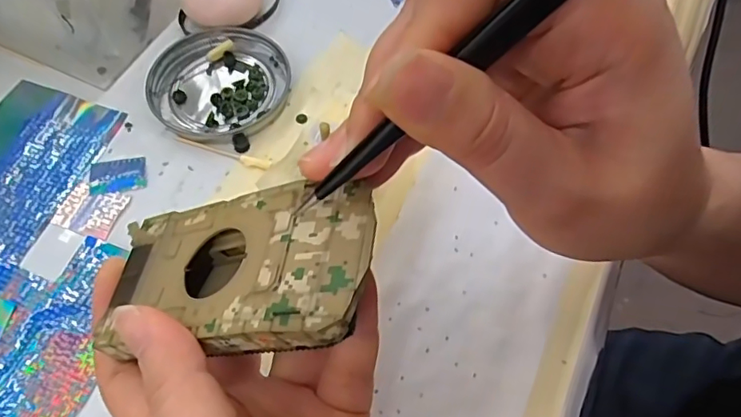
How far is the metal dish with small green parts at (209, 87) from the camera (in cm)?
31.2
